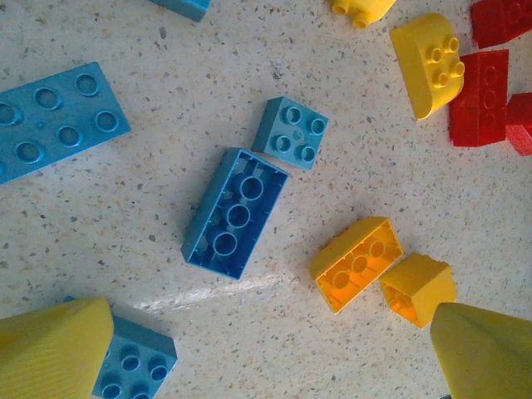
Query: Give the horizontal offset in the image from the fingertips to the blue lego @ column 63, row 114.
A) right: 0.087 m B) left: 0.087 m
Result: B)
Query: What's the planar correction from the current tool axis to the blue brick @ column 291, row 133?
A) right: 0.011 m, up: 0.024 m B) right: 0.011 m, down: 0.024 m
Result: A)
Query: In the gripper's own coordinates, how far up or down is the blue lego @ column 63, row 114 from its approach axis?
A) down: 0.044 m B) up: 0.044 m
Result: B)
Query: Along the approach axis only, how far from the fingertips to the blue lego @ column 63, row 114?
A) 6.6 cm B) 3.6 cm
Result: A)
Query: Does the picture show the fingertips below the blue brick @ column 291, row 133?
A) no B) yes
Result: B)
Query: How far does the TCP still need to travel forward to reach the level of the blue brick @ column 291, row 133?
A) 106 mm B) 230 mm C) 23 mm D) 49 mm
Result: A)
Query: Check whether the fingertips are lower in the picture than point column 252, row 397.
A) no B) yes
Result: A)
